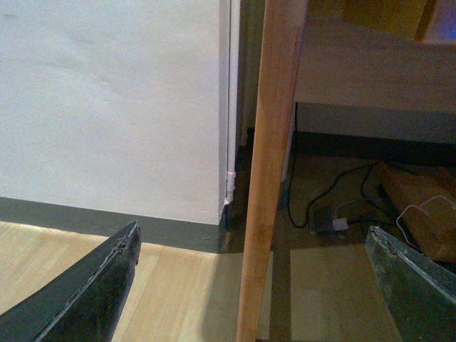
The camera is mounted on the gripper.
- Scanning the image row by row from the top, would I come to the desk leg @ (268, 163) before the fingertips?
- Yes.
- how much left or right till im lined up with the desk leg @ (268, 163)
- It comes to 4.3 cm to the right.
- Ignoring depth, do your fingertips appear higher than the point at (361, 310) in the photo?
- Yes.
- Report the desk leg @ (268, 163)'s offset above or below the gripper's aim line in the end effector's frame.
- You'd move 9.4 cm down.
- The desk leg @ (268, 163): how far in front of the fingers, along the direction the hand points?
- Roughly 23.3 cm ahead of the tips.
